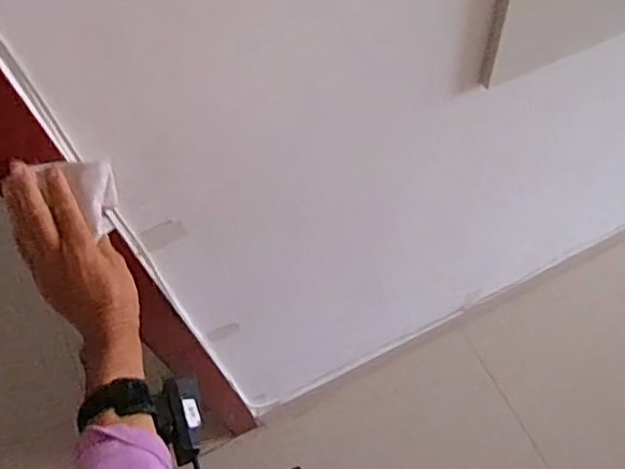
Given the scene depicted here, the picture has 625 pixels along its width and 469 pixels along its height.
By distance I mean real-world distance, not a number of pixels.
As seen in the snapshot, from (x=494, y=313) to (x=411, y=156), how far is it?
46.2 centimetres

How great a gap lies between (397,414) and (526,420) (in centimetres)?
31.9

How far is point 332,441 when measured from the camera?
4.861 feet

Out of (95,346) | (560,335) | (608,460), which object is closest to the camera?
(95,346)

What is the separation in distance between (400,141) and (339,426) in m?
0.718

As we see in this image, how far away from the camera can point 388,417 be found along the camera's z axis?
59.08 inches

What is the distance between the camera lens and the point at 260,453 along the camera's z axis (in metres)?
1.433

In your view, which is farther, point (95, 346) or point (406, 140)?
point (406, 140)

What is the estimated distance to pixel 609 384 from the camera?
149.6cm

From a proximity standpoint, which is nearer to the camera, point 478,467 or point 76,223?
point 76,223

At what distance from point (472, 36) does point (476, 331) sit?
0.968 metres

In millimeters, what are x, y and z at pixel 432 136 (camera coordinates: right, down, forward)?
(301, -241, 1494)

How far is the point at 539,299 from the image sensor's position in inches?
61.52

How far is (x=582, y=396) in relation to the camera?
1484 millimetres

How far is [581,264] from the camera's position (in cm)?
158.4

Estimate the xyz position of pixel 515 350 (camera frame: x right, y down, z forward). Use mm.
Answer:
(529, 302, 1523)

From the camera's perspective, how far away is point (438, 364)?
4.982 ft

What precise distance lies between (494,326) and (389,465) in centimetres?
43.9

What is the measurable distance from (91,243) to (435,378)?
44.95 inches

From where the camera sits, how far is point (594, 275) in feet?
5.186

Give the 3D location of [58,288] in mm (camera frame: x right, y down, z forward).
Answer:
(-219, 49, 559)

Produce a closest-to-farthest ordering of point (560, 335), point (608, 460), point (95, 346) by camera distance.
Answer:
1. point (95, 346)
2. point (608, 460)
3. point (560, 335)
